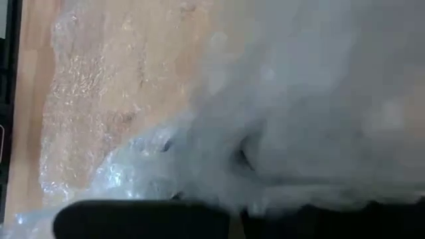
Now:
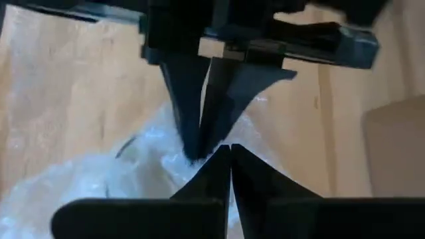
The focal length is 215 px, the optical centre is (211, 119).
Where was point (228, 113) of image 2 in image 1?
moved
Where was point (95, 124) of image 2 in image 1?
[134, 65]
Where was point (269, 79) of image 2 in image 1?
moved
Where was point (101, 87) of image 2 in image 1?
[141, 16]
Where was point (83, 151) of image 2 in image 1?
[120, 98]
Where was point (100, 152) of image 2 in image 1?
[140, 101]
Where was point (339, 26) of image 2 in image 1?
moved
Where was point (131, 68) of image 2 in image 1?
out of view
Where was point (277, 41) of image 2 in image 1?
moved
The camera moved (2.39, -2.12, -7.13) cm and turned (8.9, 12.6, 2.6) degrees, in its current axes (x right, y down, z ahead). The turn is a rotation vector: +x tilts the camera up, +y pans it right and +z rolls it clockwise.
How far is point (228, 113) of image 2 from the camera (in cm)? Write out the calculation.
Same point in image 1: it moved, so can't triangulate
Depth ≈ 12.5 cm
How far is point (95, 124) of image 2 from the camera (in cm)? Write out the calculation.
Same point in image 1: (134, 65)
Lens distortion: small
Without the rotation = (134, 65) rotated by (-8.9, -12.6, -2.6) degrees = (76, 100)
Shift in y = 100 - 124 = -24 px
Pixels from centre = 100 - 119 = -19 px
Depth = (focal length × move down - pixels from centre × move ahead) / shift = (215 × (-2.12) - (-19) × (-7.13)) / (-24) = (-455.8 - 135.47) / (-24) = -591.27 / (-24) = 24.6 cm
